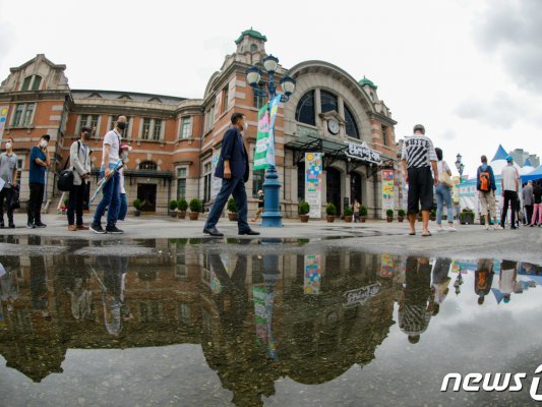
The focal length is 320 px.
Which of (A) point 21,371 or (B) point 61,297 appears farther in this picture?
(B) point 61,297

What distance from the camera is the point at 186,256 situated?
8.66ft

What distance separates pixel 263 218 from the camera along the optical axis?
831 centimetres

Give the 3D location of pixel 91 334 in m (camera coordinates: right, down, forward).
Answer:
(-0.53, 0.38, 0.91)

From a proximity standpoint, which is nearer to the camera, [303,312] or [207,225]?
[303,312]

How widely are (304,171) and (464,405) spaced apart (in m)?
19.4

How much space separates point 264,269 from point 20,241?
312 centimetres

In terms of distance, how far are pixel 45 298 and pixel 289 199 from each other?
17.4 m

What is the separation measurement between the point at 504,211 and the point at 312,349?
11.1 metres

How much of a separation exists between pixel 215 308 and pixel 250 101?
1840 cm

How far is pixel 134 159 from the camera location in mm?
22730

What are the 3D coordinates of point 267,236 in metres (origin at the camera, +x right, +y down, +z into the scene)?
(-0.06, 0.51, 4.98)

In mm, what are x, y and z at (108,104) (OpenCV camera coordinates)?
(-11878, -7235, 22698)

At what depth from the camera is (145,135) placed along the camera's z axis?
23285 millimetres

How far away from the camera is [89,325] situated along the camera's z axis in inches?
38.5

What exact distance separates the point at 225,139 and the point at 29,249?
2.78 meters

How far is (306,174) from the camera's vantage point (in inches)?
723

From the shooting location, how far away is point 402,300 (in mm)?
1380

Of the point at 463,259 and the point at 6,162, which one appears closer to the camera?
the point at 463,259

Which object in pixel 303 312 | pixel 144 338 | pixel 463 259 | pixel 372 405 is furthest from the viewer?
pixel 463 259

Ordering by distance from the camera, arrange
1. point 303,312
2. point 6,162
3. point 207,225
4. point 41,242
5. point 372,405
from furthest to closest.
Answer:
1. point 6,162
2. point 207,225
3. point 41,242
4. point 303,312
5. point 372,405

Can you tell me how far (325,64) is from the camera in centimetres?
2134

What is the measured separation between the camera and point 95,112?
886 inches
